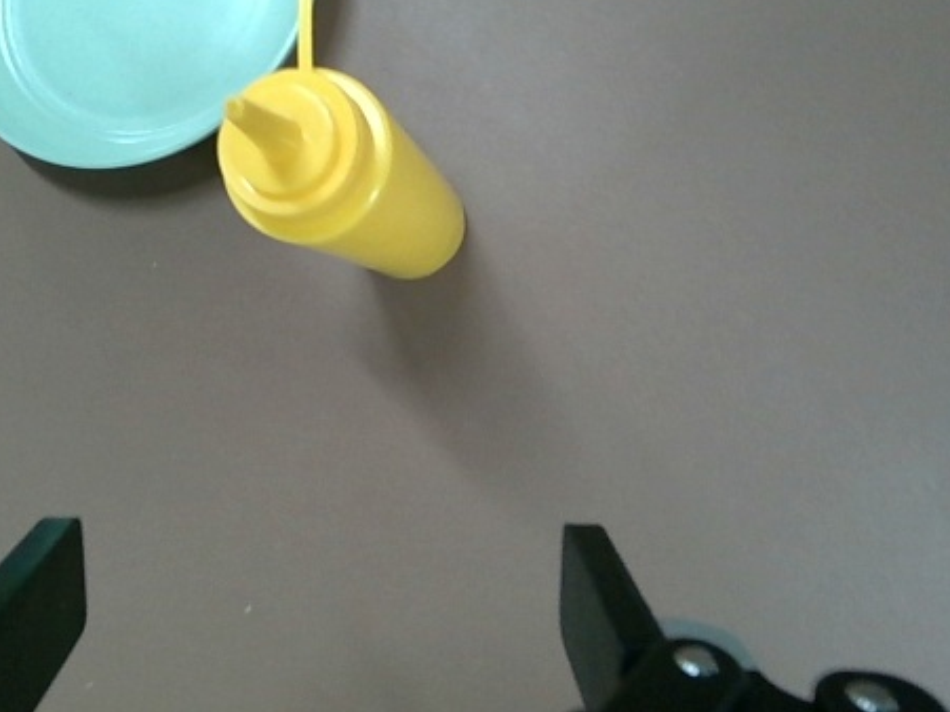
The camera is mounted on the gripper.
(1) lateral delta fingertips to the yellow squeeze bottle located at <321, 169>
[cm] Just the number. Count right as positive.
Solution: -0.4
(2) Ignoring left-right and up-down, how far ahead of the fingers along the approach axis is the yellow squeeze bottle located at <321, 169>? [cm] Just the number.
Solution: 4.2
(3) How much higher or lower than the tool line is the yellow squeeze bottle located at <321, 169>, as seen by the wrist camera? [cm] Just the number. Use signs: + is up.
Solution: 7.4
